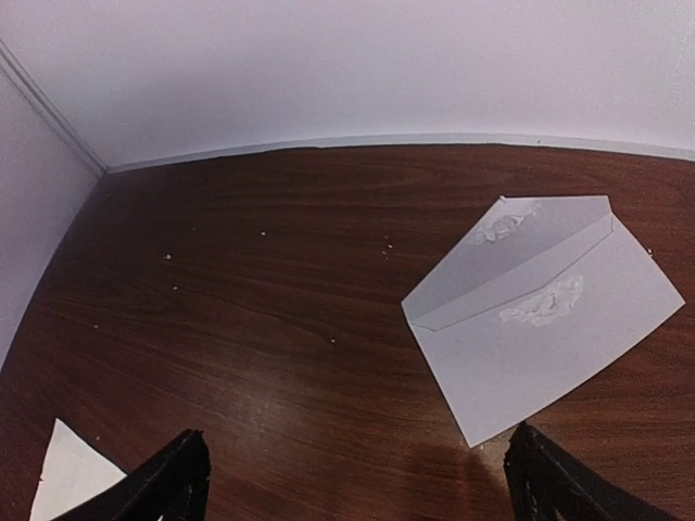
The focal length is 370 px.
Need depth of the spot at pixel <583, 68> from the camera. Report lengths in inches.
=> Roughly 11.3 in.
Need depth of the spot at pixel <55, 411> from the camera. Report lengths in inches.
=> Roughly 13.5 in.
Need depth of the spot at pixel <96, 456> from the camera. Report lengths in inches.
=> Roughly 11.6 in.
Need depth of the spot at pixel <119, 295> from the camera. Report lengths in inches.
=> Roughly 16.3 in.
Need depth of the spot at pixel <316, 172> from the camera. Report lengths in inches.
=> Roughly 16.7 in.
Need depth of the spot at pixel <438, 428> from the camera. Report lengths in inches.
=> Roughly 9.5 in.
